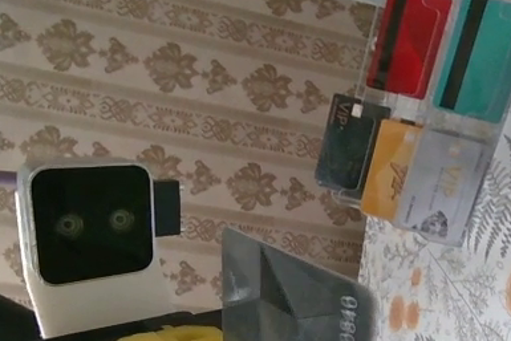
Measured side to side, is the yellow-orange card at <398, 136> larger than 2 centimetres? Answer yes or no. yes
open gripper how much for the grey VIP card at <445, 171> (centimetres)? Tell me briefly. The width of the grey VIP card at <445, 171> is 6.0 centimetres.
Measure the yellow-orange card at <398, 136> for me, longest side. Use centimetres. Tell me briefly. Judging from the image, the yellow-orange card at <398, 136> is about 8.4 centimetres long.
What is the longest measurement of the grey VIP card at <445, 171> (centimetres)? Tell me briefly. Taking its longest dimension, the grey VIP card at <445, 171> measures about 8.9 centimetres.
